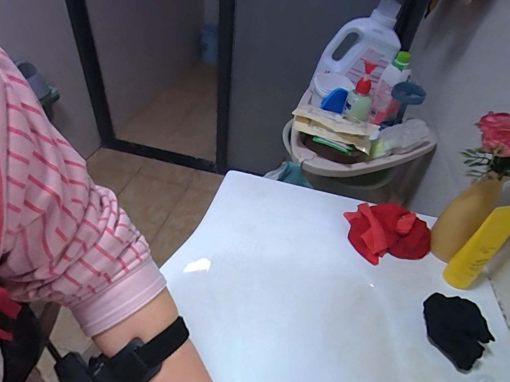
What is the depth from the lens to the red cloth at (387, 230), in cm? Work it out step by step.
Edge pixels: (347, 233), (430, 233)
Physical size across the line of sight ~ 13.3 cm
Size in pixels = 430 - 347 = 83 px
Focal length ~ 330 px
Distance from the camera = focal length * physical size / size in pixels = 330 * 13.3 / 83 = 52.9 cm
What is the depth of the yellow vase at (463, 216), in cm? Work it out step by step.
Edge pixels: (497, 174), (432, 254)
Physical size across the line of sight ~ 14.7 cm
Size in pixels = sqrt((497 - 432)**2 + (254 - 174)**2) = 103 px
Distance from the camera = focal length * physical size / size in pixels = 330 * 14.7 / 103 = 47.1 cm
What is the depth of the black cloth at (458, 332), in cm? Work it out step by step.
Edge pixels: (425, 299), (481, 356)
Physical size across the line of sight ~ 10.0 cm
Size in pixels = sqrt((481 - 425)**2 + (356 - 299)**2) = 80 px
Distance from the camera = focal length * physical size / size in pixels = 330 * 10.0 / 80 = 41.2 cm
